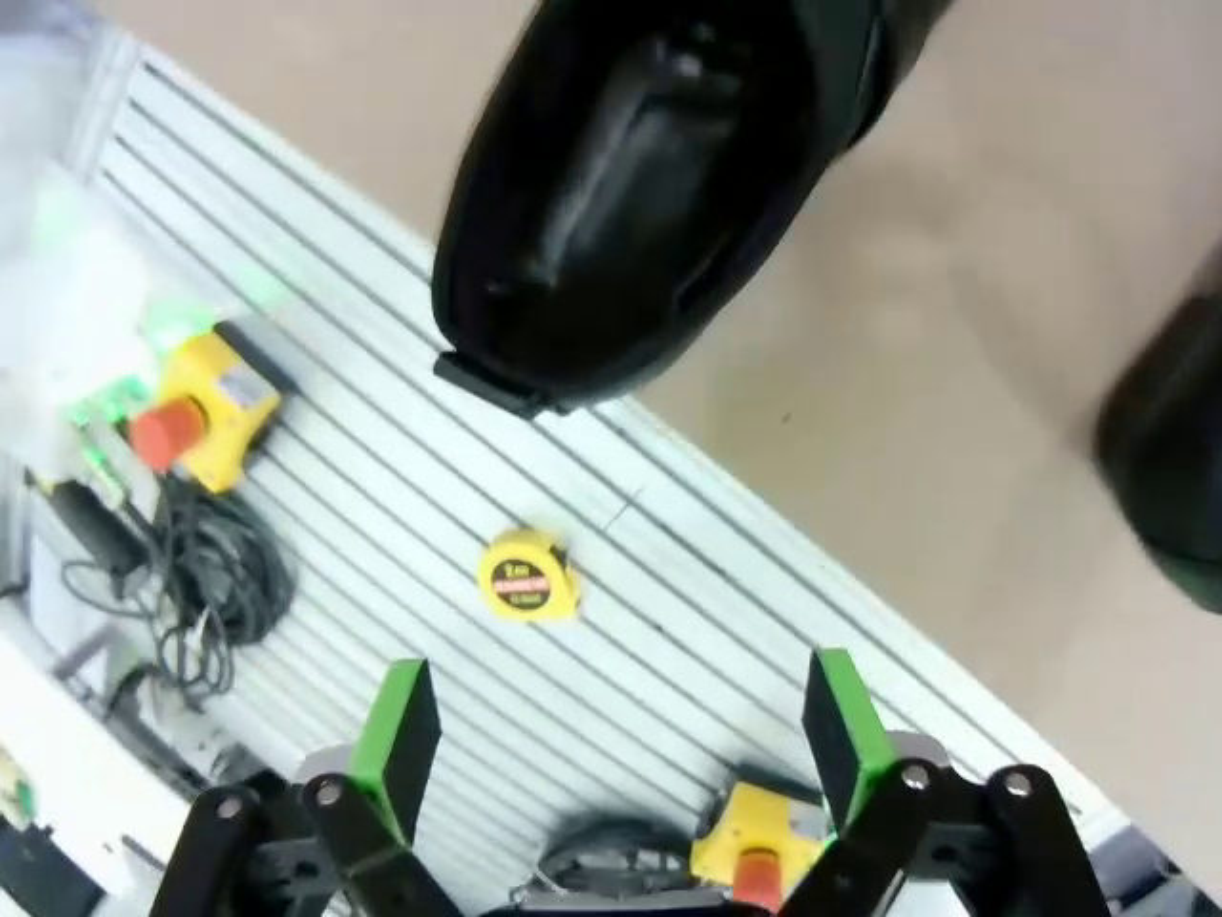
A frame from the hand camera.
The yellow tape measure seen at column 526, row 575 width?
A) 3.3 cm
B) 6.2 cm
B
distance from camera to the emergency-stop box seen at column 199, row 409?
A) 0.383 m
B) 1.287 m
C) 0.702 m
A
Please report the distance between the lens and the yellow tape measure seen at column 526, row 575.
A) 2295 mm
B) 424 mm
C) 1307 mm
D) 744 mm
B
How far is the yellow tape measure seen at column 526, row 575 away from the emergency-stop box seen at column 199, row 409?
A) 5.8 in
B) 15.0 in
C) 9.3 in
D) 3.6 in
C
